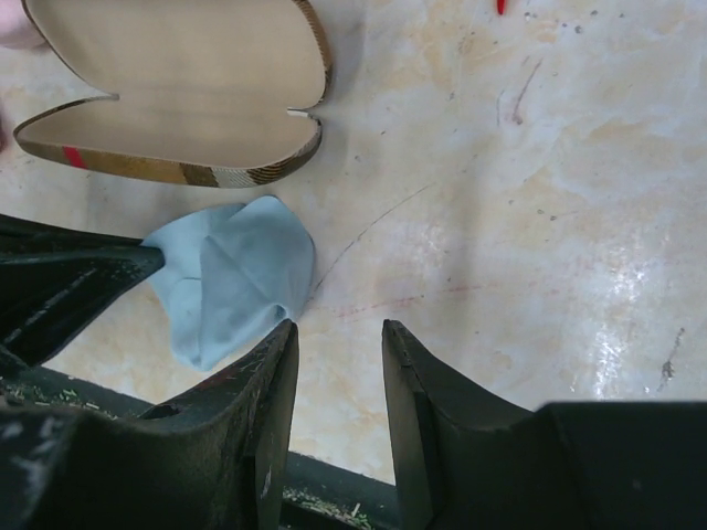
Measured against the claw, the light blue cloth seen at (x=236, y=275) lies left.
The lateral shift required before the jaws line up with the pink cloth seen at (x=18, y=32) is 187 millimeters to the left.
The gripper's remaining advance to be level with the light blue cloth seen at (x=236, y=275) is 48 millimeters.
